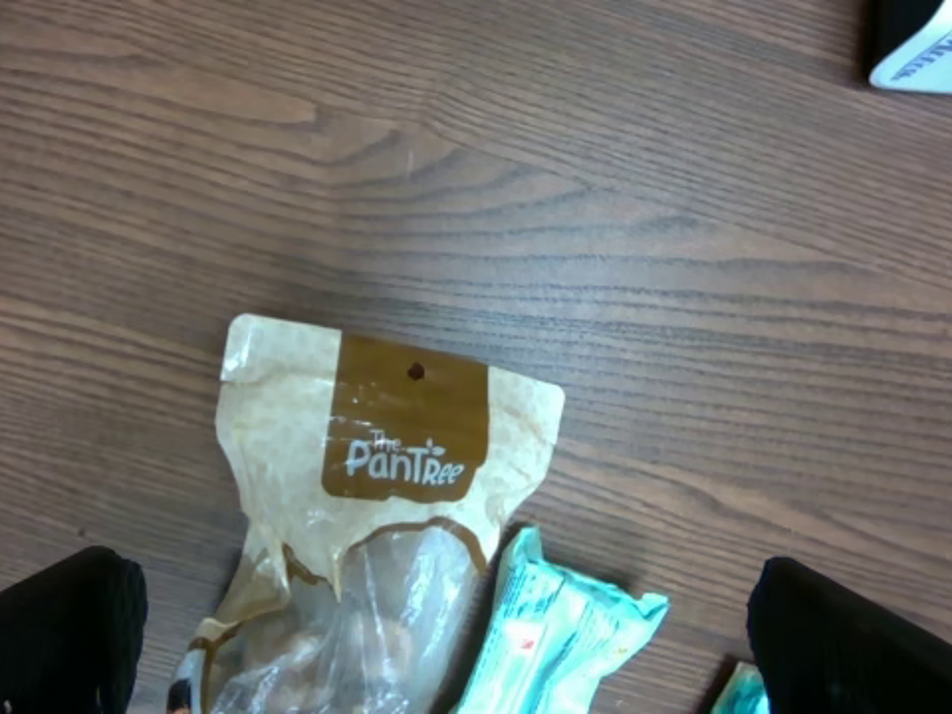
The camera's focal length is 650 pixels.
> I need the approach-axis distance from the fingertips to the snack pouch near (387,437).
142 millimeters
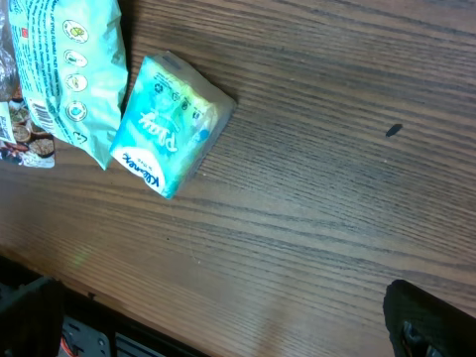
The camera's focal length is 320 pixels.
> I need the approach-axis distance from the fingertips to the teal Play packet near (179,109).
99 millimeters
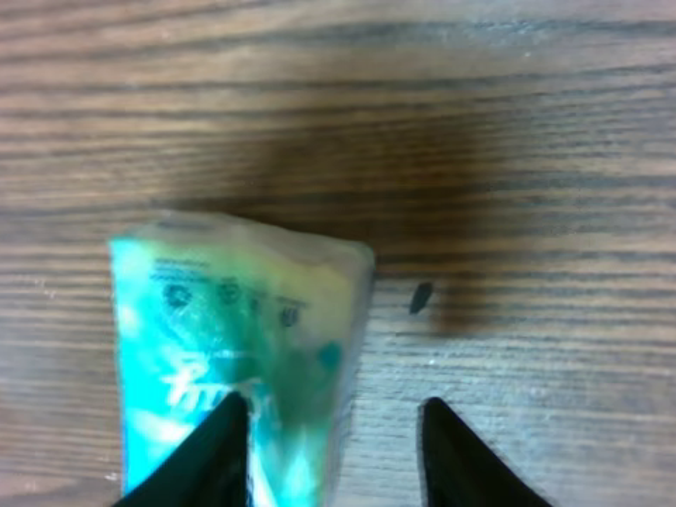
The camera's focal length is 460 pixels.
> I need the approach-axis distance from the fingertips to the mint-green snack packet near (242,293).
5 millimeters
